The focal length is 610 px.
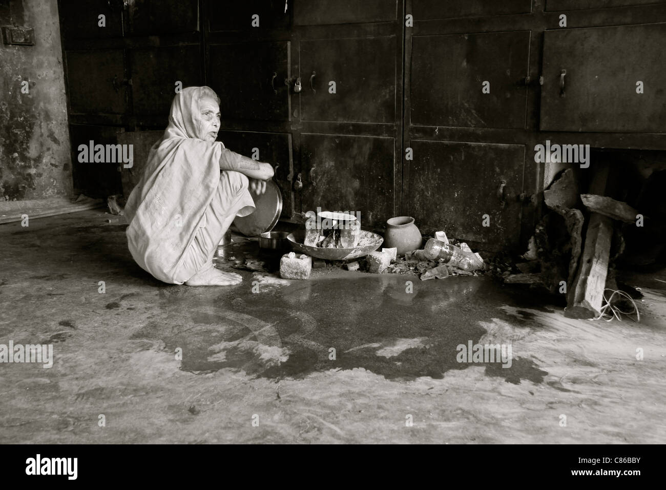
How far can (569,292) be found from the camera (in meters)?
3.42

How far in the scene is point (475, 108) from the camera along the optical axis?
4.19 metres

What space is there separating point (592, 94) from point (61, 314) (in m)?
3.39

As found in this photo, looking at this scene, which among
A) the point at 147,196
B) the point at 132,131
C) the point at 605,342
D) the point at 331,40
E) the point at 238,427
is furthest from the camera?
the point at 132,131

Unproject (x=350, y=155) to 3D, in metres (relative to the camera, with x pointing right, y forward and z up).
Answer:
(0.14, 4.76, 0.70)

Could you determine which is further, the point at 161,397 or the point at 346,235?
the point at 346,235

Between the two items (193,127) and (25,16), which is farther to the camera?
(25,16)

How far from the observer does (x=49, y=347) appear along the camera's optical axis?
9.77 feet

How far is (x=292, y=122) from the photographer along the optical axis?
498 cm

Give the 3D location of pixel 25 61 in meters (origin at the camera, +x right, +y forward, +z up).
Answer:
(-3.13, 6.23, 1.86)

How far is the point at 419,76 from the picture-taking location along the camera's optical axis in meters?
4.38

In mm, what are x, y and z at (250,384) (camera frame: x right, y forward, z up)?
(-349, 2596, -590)

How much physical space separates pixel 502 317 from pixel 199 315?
65.5 inches

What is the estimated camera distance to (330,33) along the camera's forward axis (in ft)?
15.3

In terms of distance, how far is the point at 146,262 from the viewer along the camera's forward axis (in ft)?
12.0

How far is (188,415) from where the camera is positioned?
2352 mm

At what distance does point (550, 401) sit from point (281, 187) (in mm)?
3246

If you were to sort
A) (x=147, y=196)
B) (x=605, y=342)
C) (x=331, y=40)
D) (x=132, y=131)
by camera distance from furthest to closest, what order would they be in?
(x=132, y=131) > (x=331, y=40) > (x=147, y=196) > (x=605, y=342)

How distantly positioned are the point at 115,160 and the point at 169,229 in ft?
9.80

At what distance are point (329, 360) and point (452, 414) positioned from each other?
0.68 m

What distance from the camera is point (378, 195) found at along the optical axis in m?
4.71

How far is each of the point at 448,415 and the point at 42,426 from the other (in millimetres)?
1525

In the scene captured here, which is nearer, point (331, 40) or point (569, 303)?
point (569, 303)
